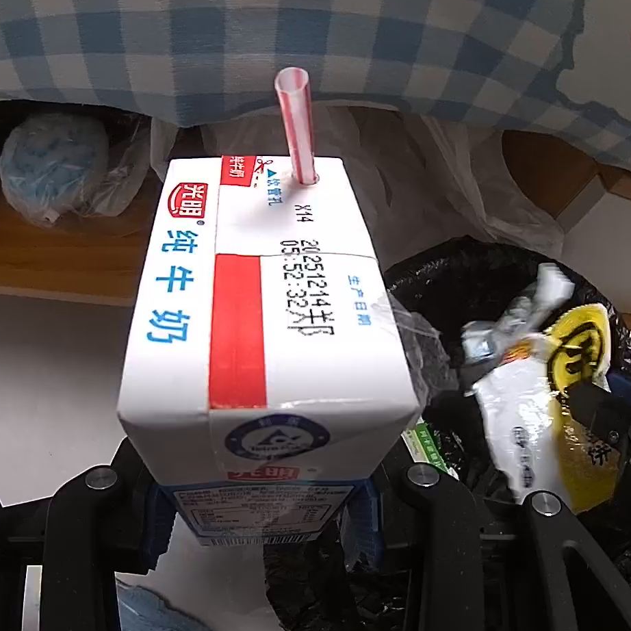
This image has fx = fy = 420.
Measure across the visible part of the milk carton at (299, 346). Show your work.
Real size ≈ 3.9 cm
Edge pixels: (127, 355), (400, 342)
Apparent size = √((400 - 127)² + (355 - 342)²) = 273 px
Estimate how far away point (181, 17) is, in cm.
9.5
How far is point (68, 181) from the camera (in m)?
0.283
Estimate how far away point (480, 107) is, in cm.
12.7
